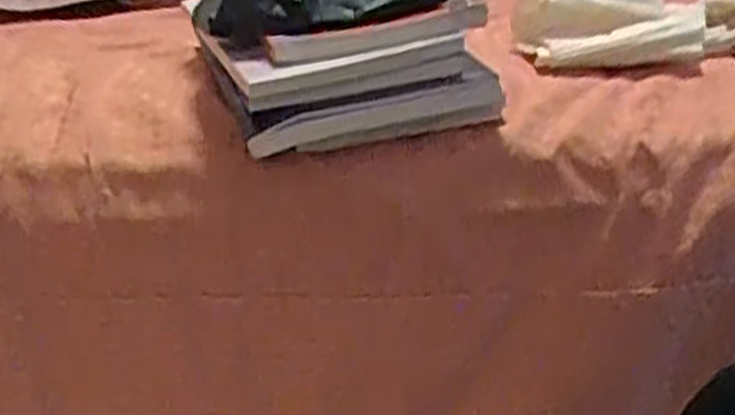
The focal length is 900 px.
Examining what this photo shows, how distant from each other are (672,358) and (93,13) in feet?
2.387

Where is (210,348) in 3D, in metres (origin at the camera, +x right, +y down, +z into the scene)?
(-0.115, 0.103, 0.657)

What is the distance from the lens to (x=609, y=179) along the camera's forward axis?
59.9 centimetres

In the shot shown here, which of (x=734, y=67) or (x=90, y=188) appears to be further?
(x=734, y=67)

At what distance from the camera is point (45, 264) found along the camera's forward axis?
60.4cm

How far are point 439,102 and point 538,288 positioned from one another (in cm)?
14.1

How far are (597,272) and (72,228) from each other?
0.352 metres

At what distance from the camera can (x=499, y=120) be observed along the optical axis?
627mm

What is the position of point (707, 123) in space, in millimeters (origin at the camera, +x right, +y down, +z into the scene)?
(225, -55, 607)

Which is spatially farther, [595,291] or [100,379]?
[100,379]

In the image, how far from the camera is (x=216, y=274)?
0.620 meters

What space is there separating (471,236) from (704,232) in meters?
0.149

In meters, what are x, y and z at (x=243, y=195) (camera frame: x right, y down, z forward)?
(-0.081, -0.008, 0.592)

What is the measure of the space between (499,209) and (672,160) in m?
0.115

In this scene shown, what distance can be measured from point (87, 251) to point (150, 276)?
4.5 centimetres

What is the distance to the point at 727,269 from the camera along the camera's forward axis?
1.972ft

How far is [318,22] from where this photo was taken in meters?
0.587

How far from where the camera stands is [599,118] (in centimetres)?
61.4

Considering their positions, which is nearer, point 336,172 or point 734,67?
point 336,172

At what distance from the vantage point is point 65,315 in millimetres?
626

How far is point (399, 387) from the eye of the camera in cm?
64.8
